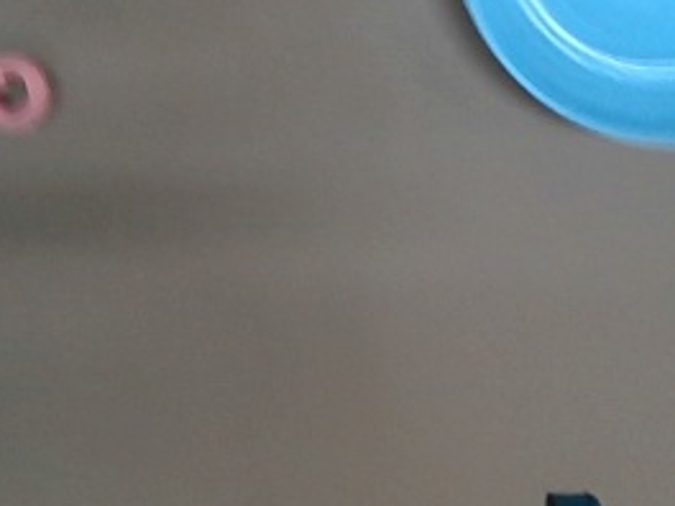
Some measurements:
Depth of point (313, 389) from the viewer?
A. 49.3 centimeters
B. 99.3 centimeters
A
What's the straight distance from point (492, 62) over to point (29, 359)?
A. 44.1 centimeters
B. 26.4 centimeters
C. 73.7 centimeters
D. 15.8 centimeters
B
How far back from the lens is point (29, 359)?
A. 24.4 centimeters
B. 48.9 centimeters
B
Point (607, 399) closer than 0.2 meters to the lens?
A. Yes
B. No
B
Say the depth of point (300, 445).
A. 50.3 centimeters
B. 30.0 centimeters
A
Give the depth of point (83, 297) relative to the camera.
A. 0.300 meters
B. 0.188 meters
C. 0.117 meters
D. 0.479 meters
D
